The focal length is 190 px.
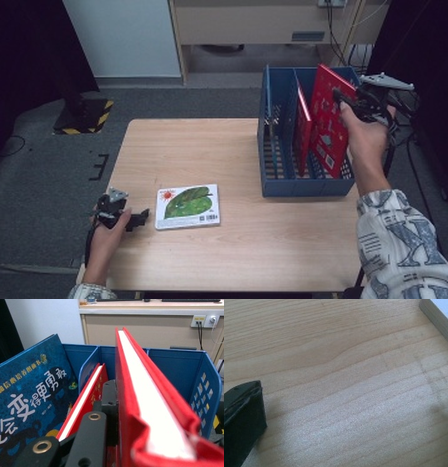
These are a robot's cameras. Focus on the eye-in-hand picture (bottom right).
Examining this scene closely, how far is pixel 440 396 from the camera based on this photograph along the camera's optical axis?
10.2 centimetres

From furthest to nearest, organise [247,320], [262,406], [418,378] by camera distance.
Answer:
[247,320] > [418,378] > [262,406]

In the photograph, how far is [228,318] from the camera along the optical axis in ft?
0.42

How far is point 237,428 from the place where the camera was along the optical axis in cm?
6.8

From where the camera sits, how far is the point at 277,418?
0.10m

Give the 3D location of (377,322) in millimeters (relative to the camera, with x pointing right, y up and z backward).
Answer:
(27, 39, -124)

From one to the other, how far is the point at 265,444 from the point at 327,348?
0.06 meters

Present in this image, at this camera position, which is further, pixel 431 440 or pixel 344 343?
pixel 344 343

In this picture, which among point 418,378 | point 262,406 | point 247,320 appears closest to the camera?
point 262,406

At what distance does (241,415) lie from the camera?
0.229ft

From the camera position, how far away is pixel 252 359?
0.11 metres

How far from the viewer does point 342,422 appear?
0.10 m

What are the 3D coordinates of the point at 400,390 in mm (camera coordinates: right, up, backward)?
(35, -4, -104)

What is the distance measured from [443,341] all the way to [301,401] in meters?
0.09

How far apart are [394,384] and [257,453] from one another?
7.8 cm

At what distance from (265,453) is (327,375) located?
5.0 cm

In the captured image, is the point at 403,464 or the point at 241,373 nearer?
the point at 403,464

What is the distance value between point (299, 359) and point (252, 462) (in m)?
0.06

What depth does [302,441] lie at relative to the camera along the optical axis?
95mm

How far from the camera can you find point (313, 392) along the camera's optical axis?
0.344ft

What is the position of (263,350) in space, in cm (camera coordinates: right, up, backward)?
(-4.4, 2.0, -11.7)

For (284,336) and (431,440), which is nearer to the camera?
(431,440)
